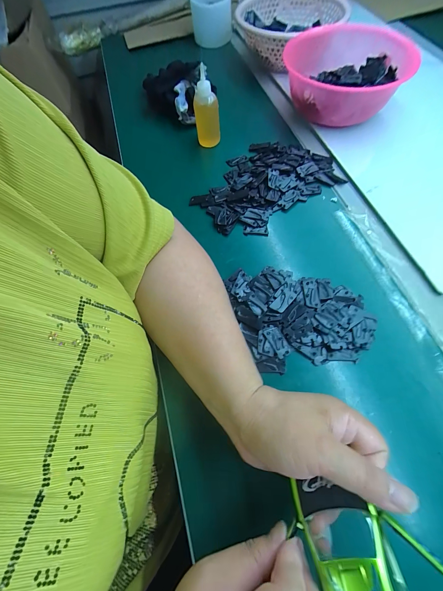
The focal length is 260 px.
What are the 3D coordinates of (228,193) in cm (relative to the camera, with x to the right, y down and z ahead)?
(1.1, -15.3, 38.5)

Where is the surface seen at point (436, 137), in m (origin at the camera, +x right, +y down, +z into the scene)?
(0.403, -0.296, 0.479)

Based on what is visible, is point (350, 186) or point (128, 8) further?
point (128, 8)

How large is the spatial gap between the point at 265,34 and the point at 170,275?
0.481 m

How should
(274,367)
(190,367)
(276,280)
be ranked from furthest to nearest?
(276,280) > (274,367) > (190,367)

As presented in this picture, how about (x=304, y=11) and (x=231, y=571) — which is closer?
(x=231, y=571)

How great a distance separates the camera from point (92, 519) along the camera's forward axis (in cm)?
15.3

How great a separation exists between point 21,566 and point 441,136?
0.757m

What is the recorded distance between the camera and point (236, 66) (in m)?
0.523

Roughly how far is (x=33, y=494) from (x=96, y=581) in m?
0.068

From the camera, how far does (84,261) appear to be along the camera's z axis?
7.53 inches

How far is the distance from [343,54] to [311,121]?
155 millimetres

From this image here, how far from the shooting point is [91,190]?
0.597ft

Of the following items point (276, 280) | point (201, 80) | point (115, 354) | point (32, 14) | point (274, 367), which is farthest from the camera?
point (32, 14)

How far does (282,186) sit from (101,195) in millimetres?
273

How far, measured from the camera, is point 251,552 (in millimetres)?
174

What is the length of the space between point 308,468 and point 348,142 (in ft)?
1.692

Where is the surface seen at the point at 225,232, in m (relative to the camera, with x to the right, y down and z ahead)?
(0.006, -0.088, 0.359)

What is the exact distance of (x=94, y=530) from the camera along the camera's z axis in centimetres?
15.3

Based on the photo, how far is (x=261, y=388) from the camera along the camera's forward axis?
212 mm

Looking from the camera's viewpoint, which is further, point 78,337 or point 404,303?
point 404,303

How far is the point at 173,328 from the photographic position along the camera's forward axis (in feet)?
0.793

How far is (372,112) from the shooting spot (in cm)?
39.1
